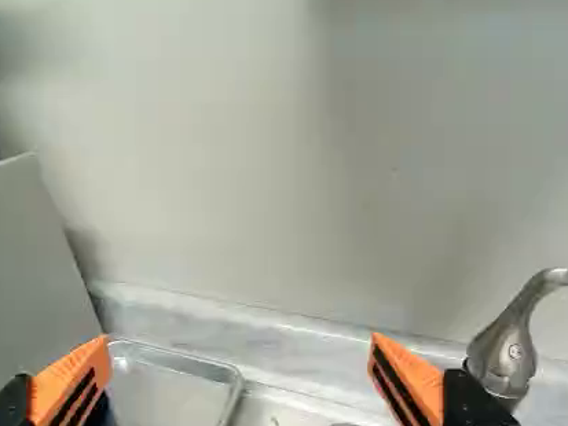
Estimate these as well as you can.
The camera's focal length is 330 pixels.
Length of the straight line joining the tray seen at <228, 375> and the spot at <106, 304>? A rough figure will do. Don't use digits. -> nine inches
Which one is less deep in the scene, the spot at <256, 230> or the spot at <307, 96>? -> the spot at <307, 96>
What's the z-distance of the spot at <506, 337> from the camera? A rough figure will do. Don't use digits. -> eleven inches
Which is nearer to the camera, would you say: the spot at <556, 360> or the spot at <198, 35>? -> the spot at <198, 35>
